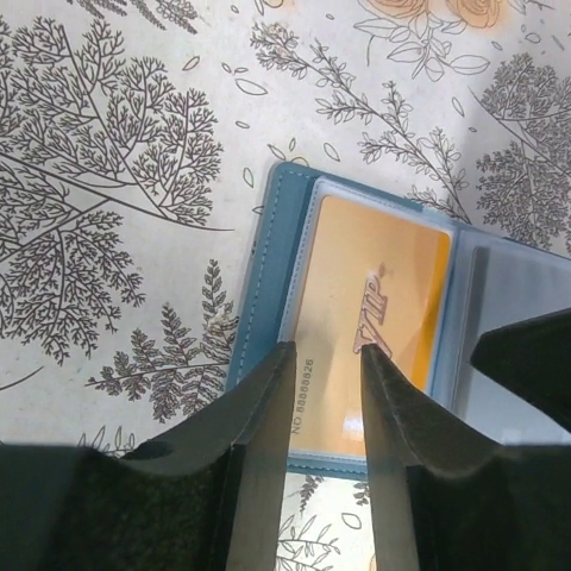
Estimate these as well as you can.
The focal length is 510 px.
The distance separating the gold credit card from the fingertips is 4.1cm.
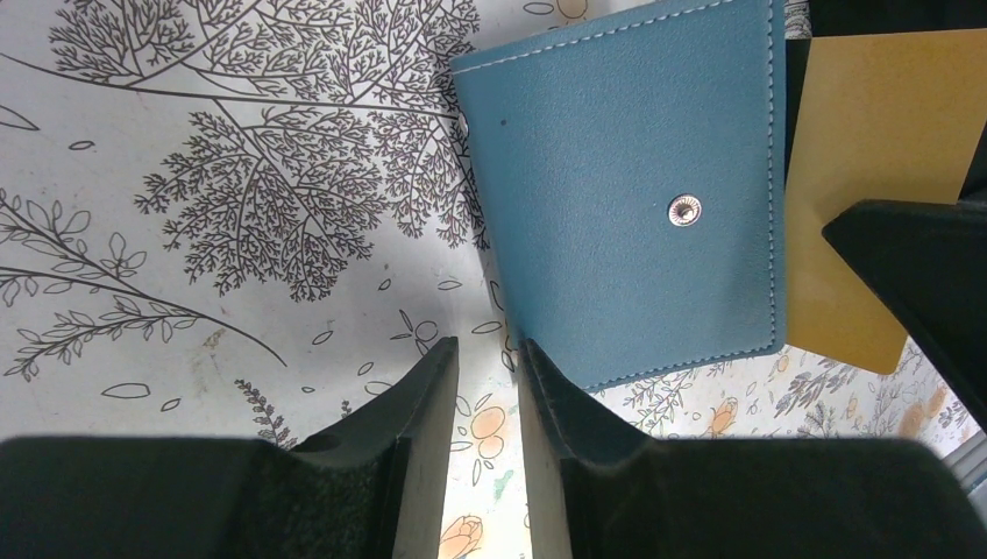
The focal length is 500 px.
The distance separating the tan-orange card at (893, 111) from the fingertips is 11.6cm.
